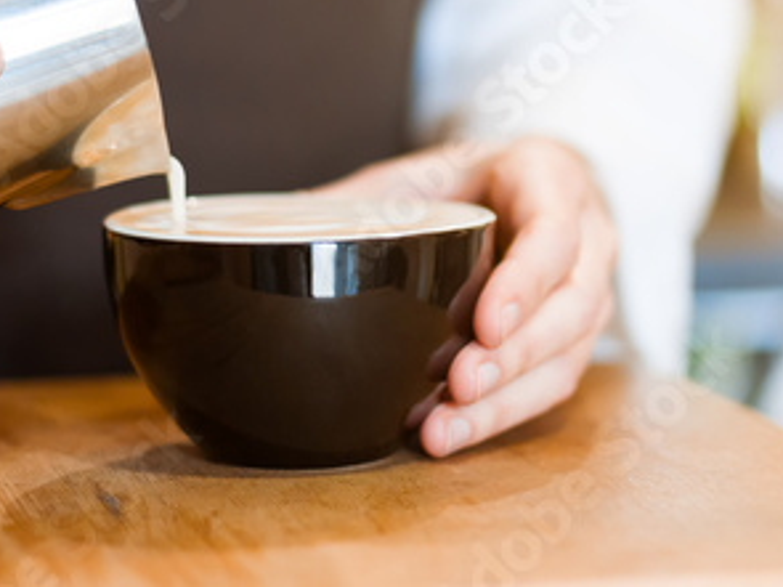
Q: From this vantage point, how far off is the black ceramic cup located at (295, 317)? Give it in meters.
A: 0.643 meters
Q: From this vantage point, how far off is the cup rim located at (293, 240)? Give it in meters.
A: 0.639 meters
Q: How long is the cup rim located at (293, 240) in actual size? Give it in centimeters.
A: 11.8 centimeters
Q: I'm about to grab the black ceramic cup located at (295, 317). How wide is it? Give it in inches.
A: 4.0 inches
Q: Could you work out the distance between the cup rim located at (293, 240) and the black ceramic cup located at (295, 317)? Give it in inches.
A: 0.9 inches
